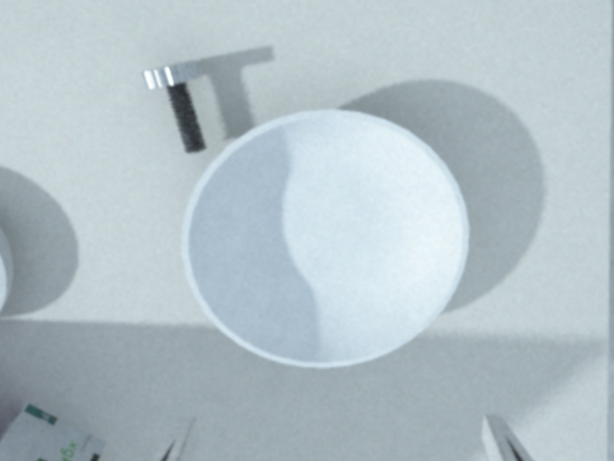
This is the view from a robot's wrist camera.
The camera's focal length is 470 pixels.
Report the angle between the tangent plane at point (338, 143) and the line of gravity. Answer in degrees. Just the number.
56
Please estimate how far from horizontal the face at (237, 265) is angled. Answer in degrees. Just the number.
35
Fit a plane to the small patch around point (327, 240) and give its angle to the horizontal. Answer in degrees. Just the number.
0
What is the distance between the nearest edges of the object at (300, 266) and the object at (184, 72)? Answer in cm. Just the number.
1.1
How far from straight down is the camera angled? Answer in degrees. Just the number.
25
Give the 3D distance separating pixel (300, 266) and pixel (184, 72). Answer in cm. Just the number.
11.1
